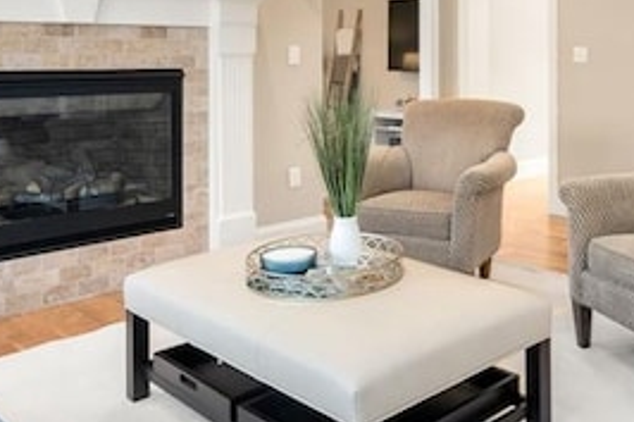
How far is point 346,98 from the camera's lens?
2.39 m

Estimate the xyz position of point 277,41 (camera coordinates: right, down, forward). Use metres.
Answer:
(-0.22, -1.03, 4.57)

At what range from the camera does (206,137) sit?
435 centimetres

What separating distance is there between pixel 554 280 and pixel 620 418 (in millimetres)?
1541

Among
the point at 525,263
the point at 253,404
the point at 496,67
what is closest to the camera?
the point at 253,404

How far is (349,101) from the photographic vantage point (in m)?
2.37

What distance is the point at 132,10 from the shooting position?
394 cm

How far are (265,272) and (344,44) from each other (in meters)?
6.26

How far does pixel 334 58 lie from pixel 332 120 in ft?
20.3

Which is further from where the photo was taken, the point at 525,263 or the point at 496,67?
the point at 496,67

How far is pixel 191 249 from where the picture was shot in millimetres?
4405

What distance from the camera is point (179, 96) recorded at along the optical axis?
422cm

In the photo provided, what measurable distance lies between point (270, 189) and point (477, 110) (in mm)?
1434

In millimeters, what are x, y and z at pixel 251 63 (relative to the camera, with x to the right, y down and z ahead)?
(-358, -855, 4366)

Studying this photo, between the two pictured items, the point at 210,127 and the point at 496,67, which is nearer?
the point at 210,127

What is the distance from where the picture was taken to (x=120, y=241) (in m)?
4.14

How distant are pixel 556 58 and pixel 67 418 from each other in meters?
3.86

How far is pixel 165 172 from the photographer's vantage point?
426cm

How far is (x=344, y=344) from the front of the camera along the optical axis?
191cm

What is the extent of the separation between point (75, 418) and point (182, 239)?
1.76 metres

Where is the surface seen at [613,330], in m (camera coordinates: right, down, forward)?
(1.24, 0.50, 3.06)

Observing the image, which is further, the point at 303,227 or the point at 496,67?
the point at 496,67

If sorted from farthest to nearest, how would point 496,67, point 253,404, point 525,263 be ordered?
point 496,67
point 525,263
point 253,404
